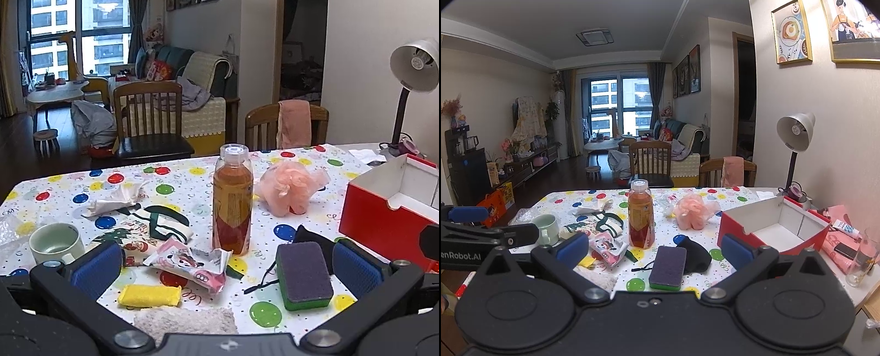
In camera coordinates, the pink snack packet at pixel <187, 265> has a depth of four hundred seventy-two millimetres.
The camera depth at the pale fluffy towel at pixel <186, 321> is three hundred seventy-six millimetres.
The printed fabric bag at pixel <153, 223> sits five hundred seventy-six millimetres from the camera.
The range from the camera to the point at <213, 73> is two thousand two hundred sixty-one millimetres.
Measured point to point, the printed fabric bag at pixel <153, 223> and the orange drink bottle at pixel <232, 199> are one hundred sixty-eight millimetres apart.
From where the picture was taken, the purple-topped green sponge at pixel <303, 275> is about four hundred forty-two millimetres away.
Of the orange drink bottle at pixel <232, 199> and the yellow sponge at pixel <149, 295>, the one in front from the camera's view is the yellow sponge.
The distance of the point at <251, 55> from the pink snack packet at pixel <187, 265> is about two thousand one hundred nineteen millimetres.
